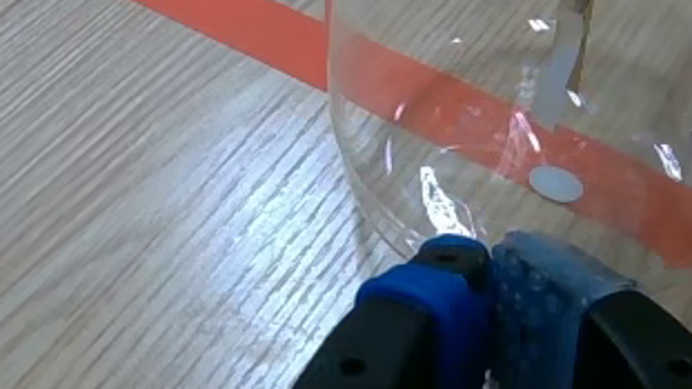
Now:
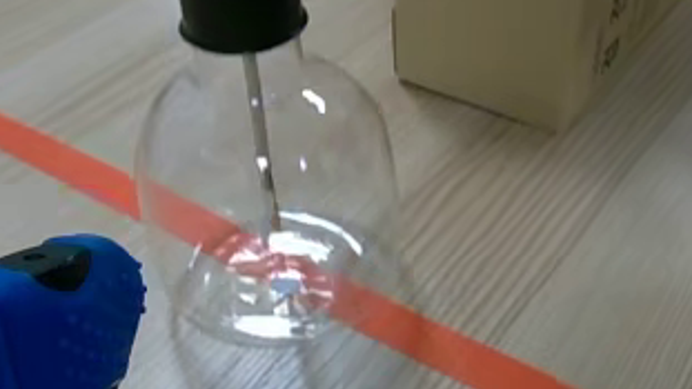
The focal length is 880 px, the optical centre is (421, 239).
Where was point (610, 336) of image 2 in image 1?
out of view
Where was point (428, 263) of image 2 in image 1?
out of view
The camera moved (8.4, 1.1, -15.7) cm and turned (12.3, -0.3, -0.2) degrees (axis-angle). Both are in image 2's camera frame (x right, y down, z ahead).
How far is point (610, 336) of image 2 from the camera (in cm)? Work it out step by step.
Match in image 1: out of view, so can't triangulate
Depth by eye ~ 32.9 cm
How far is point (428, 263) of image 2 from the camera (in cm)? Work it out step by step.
Match in image 1: out of view, so can't triangulate
Depth by eye ~ 35.9 cm
